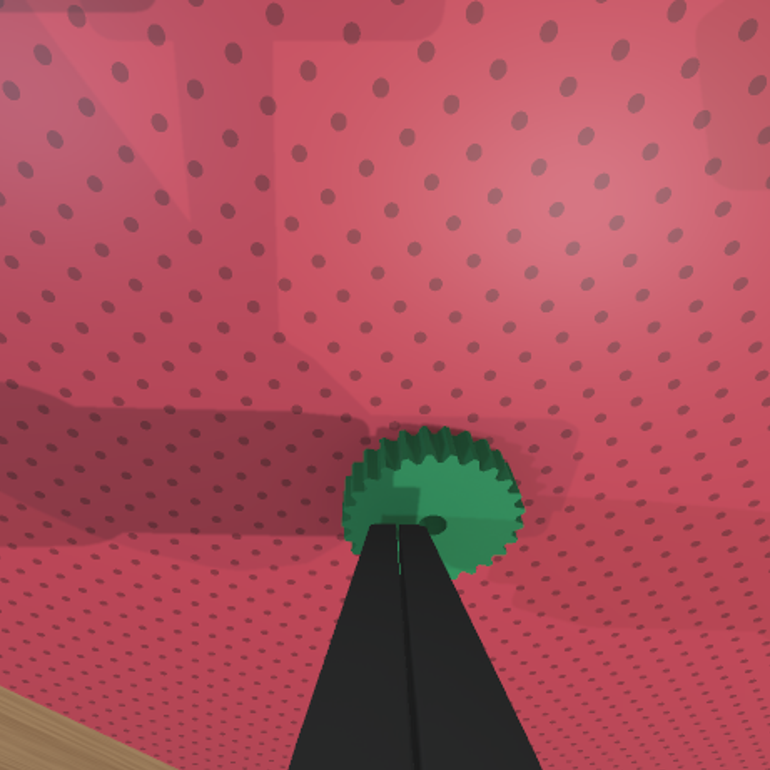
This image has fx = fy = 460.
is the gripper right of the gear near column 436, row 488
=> No.
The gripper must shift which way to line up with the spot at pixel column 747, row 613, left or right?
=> right
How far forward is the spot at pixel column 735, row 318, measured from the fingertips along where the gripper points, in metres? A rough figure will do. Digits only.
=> 0.02
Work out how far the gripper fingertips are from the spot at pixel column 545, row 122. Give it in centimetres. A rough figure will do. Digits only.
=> 10
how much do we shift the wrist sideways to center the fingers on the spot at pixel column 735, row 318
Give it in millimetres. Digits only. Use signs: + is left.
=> -79
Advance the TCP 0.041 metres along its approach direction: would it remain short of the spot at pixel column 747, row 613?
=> No.
